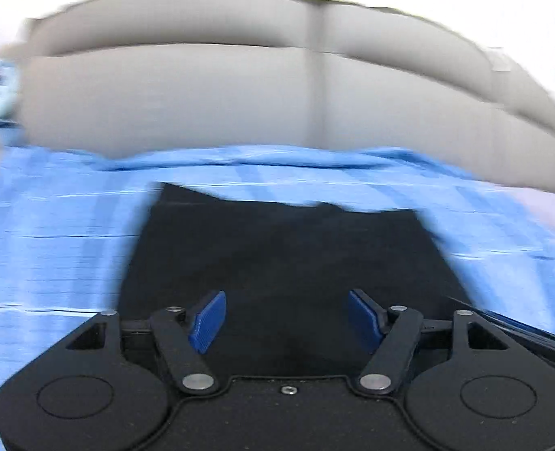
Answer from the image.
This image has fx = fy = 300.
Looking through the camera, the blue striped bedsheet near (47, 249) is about 26.4 centimetres away.
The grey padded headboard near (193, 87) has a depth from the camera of 50.5 centimetres.
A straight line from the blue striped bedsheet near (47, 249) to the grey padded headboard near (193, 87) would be 38.2 centimetres long.
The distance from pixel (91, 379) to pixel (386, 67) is 74.8 centimetres.
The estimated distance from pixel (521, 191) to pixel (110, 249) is 109.3 centimetres.
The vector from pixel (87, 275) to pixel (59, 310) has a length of 5.0 centimetres.
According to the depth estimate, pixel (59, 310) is 19.9 centimetres from the camera.
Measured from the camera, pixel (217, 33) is 50.7 centimetres away.
